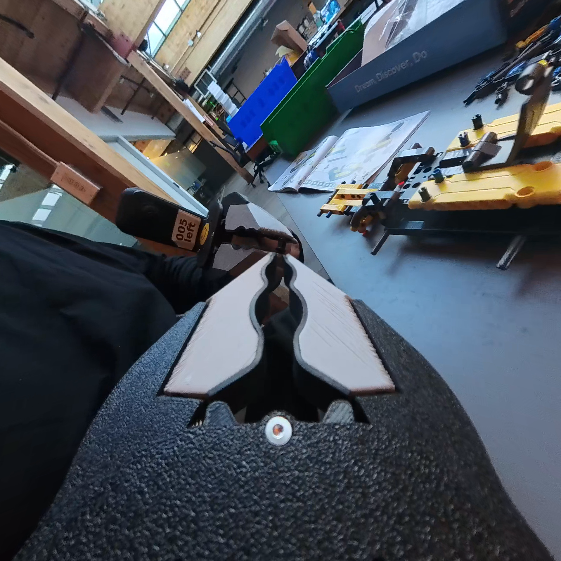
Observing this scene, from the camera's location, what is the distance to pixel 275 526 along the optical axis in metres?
0.04

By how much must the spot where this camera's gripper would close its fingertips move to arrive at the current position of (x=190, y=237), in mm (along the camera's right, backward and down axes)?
(-104, -118, -36)

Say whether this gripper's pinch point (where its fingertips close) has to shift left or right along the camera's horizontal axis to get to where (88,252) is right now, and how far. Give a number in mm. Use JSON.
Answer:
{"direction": "left", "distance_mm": 263}

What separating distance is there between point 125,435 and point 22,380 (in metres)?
0.17

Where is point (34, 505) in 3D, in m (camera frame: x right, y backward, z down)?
(-0.144, -0.138, 0.132)

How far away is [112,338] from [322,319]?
22.4 cm

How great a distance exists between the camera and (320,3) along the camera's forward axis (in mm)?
4864

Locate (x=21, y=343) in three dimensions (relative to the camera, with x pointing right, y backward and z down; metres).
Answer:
(-0.185, -0.168, 0.045)

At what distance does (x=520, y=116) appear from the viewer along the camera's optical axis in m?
0.11

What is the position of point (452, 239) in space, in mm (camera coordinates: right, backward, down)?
(120, -165, -29)

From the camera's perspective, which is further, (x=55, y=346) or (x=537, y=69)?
(x=55, y=346)

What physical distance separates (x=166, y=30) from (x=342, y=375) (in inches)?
296.68

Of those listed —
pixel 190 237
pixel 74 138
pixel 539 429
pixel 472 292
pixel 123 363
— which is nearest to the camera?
pixel 539 429

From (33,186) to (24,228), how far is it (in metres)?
4.53

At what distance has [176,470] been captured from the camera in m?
0.04

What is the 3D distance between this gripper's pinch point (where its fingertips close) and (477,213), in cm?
12.3

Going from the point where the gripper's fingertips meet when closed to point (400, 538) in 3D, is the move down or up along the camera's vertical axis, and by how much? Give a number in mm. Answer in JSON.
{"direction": "down", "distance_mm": 56}

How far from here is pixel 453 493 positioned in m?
0.04

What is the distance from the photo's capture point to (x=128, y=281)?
30.5 centimetres

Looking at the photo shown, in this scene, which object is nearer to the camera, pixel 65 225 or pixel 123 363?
pixel 123 363

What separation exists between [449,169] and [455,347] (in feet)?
0.38

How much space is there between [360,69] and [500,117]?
286 millimetres

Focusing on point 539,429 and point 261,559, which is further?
point 539,429

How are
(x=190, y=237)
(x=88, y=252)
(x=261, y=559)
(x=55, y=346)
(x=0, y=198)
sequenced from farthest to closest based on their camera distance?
1. (x=0, y=198)
2. (x=88, y=252)
3. (x=190, y=237)
4. (x=55, y=346)
5. (x=261, y=559)

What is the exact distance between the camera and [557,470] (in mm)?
83

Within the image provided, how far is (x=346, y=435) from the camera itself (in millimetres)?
51

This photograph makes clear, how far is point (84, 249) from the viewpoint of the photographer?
0.32 meters
